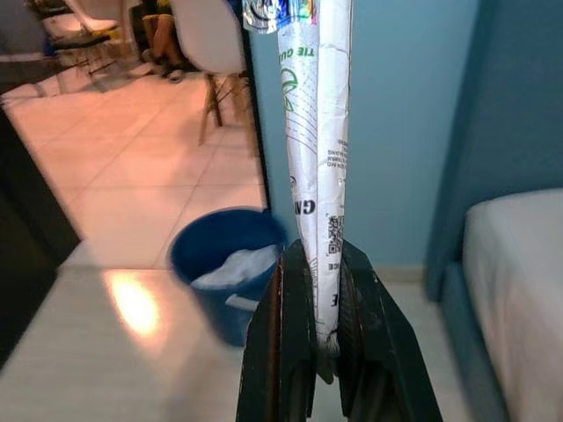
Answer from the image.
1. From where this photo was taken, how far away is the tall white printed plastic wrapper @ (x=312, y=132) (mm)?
Depth: 80 mm.
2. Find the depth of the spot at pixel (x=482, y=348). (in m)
That's 0.641 m.
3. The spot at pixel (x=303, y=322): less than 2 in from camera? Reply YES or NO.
NO
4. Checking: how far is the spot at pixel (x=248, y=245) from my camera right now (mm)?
I'd estimate 984 mm.
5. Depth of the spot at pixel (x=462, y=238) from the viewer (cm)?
The depth is 79.0 cm.
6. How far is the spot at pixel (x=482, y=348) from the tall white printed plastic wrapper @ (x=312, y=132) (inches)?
~28.1 in
